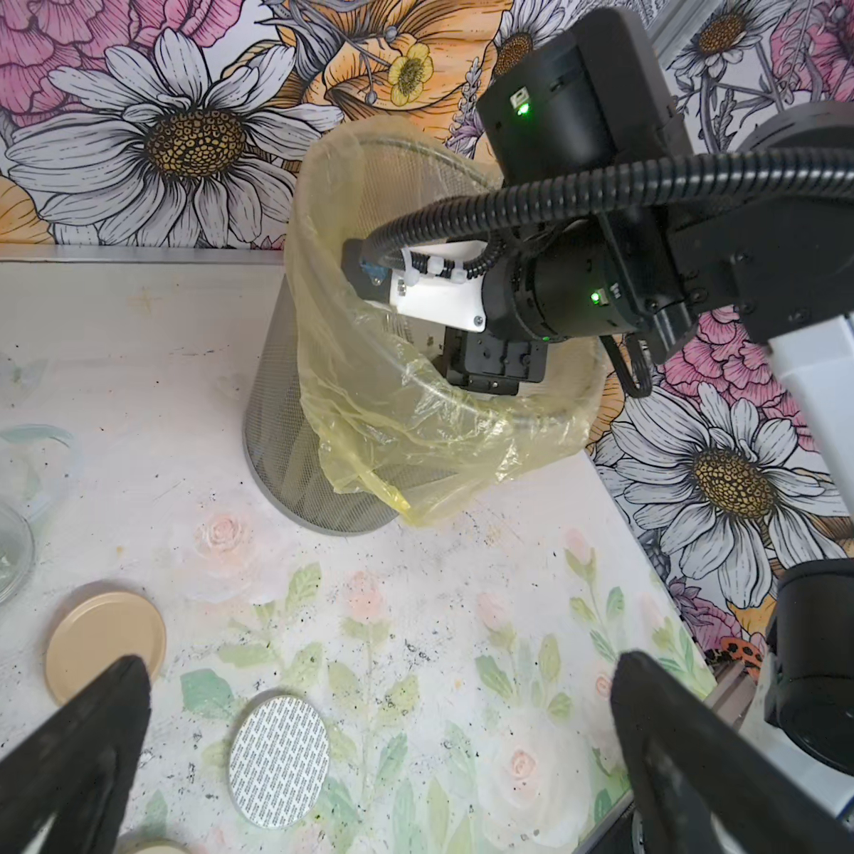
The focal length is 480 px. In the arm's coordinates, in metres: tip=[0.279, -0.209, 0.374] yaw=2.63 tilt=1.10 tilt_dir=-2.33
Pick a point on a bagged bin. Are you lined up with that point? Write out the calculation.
Bagged bin: at (281, 459)
Spot straight below the gripper: (187, 728)
Error right in the picture ≈ 0.033 m
Error up in the picture ≈ 0.196 m
Picture right, in the arm's axes = (cos(yaw), sin(yaw)) = (cos(2.63), sin(2.63)) = (-0.872, 0.490)
Picture up, in the arm's axes = (-sin(yaw), cos(yaw)) = (-0.490, -0.872)
Move = error right * picture right + error up * picture up = 0.033 * (-0.872, 0.490) + 0.196 * (-0.490, -0.872) = (-0.125, -0.155) m
Target = tip + move = (0.279, -0.209) + (-0.125, -0.155) = (0.154, -0.364) m
Length of the move = sqrt((-0.125)^2 + (-0.155)^2) = 0.199 m
Lined up (within 0.02 m)? 0.199 >= 0.02, so no
